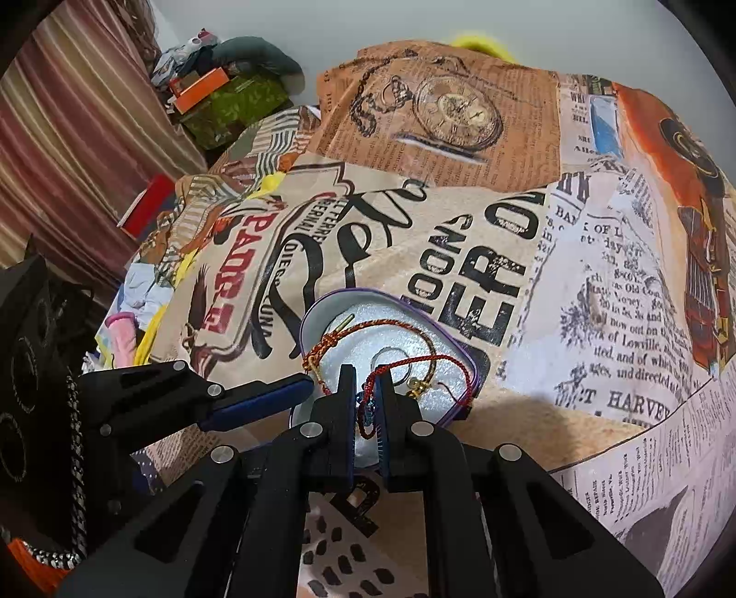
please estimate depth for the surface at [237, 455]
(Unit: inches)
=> 2.6 inches.
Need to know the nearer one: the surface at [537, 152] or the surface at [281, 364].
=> The surface at [281, 364].
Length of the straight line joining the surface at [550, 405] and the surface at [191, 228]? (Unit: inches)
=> 31.2 inches.
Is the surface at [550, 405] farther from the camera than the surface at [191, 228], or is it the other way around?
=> The surface at [191, 228].
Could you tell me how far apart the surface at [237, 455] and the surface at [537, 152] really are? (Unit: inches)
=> 16.8 inches.
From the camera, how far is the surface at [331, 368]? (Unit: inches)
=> 6.0 inches.
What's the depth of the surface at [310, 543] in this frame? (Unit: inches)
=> 4.5 inches.
